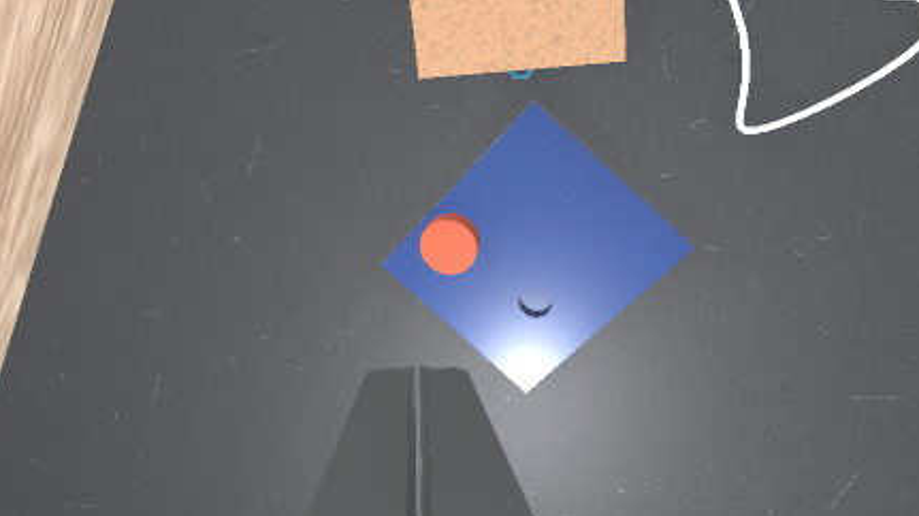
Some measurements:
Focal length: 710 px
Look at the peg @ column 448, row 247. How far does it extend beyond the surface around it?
About 1.9 cm.
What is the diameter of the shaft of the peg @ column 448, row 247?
About 5.1 cm.
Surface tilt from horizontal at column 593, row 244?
About 0 deg.
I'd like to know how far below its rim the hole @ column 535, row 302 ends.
About 1.5 cm.
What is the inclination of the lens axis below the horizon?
About 66 deg.
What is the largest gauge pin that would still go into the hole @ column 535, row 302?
About 3.0 cm.
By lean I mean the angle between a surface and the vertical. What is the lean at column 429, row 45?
About 90 deg.
